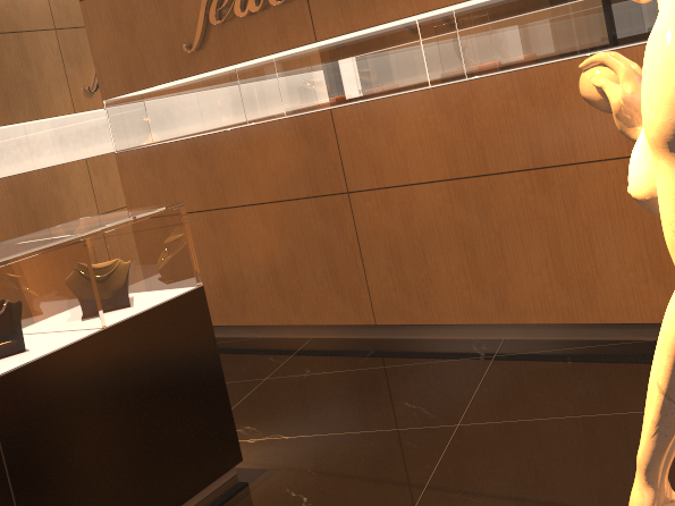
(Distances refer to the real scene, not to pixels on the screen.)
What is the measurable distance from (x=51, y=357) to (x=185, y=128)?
3.56 metres

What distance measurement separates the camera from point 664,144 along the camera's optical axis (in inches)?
49.7

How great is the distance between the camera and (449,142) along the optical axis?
5555 mm

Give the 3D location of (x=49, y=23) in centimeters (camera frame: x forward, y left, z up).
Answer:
(844, 248, 198)

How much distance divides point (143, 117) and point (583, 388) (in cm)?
382

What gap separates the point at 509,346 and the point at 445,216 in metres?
0.79

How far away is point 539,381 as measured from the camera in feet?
16.0

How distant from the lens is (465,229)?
5.64m

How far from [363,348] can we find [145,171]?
223cm

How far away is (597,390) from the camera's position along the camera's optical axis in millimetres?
4610

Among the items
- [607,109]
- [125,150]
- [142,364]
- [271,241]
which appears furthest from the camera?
[125,150]

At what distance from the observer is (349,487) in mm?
4047

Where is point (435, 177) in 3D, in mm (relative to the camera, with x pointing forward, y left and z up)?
(5674, -540, 422)

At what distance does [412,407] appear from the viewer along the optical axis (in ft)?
16.0

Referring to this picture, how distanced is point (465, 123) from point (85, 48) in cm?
459

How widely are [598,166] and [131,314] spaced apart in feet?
8.13

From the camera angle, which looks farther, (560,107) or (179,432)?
(560,107)

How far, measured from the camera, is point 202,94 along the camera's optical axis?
6.66 meters

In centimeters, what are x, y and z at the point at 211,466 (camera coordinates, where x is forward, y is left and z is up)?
(423, 53, -90)

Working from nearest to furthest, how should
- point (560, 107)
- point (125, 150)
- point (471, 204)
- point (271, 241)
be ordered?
point (560, 107), point (471, 204), point (271, 241), point (125, 150)

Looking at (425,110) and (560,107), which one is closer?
(560,107)

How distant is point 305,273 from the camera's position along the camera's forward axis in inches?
255
